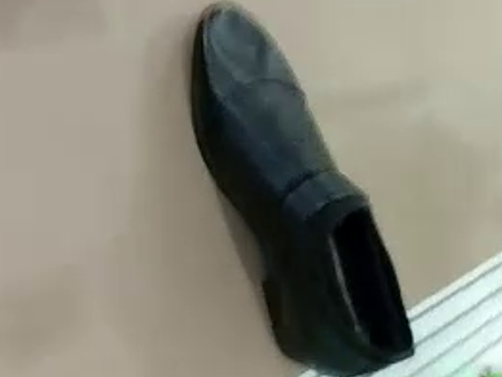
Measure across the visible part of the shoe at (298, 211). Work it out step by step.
True size ≈ 26.9 cm
Edge pixels: (215, 7), (364, 374)
Size in pixels = √((364 - 215)² + (374 - 7)²) = 396 px
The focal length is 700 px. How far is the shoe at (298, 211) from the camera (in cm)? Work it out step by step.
Distance from the camera = focal length · true size / size in pixels = 700 · 26.9 / 396 = 47.6 cm
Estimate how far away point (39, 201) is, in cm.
42.1
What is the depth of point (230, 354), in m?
0.492
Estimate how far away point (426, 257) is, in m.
0.601
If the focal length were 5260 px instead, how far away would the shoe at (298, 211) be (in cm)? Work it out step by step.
Distance from the camera = focal length · true size / size in pixels = 5260 · 26.9 / 396 = 357.3 cm
